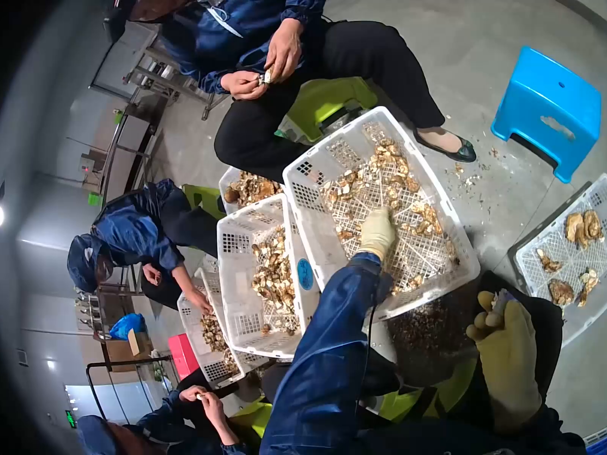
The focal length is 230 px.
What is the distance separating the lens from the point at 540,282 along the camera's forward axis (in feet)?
1.449

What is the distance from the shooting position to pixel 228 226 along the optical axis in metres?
0.872

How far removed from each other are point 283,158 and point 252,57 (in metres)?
0.347

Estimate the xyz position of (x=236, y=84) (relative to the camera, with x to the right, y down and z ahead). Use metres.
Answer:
(-0.184, -0.356, 0.491)

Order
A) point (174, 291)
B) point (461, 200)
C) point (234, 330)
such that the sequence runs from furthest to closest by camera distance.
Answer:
1. point (174, 291)
2. point (234, 330)
3. point (461, 200)

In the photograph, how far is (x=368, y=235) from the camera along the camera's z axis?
524 millimetres

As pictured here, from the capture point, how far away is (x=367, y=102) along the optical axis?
90.8cm

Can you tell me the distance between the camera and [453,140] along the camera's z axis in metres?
0.628

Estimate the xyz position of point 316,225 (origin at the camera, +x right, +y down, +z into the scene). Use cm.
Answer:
(3.6, -0.7, 65.4)

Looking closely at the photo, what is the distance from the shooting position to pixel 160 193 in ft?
3.164

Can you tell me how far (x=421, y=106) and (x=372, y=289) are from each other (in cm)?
47.5

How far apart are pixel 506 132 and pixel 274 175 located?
82.6cm

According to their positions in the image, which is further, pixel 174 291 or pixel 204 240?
pixel 174 291

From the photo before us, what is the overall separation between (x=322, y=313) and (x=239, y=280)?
0.581 m

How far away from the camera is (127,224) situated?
0.803m

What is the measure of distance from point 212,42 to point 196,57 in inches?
3.91

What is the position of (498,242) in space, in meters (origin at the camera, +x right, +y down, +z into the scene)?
(0.634, 0.053, 0.563)

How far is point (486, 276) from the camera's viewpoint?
0.547 m

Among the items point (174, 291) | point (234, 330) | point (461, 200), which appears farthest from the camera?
point (174, 291)

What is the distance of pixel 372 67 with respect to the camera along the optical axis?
0.444 metres

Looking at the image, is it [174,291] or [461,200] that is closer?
[461,200]

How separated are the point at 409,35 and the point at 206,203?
145.8 cm
